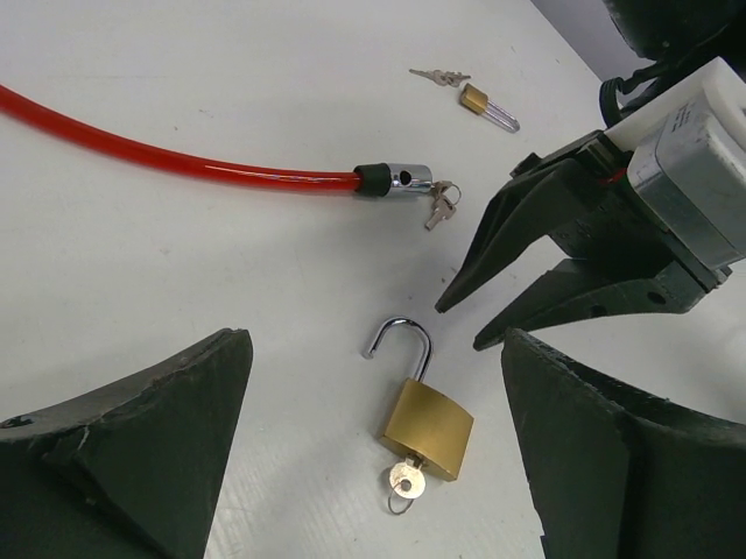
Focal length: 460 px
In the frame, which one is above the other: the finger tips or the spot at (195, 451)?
the finger tips
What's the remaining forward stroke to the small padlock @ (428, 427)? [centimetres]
approximately 1.7 cm
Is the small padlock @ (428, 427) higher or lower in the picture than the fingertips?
lower
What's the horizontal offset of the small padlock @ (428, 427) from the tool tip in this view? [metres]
0.030 m to the right
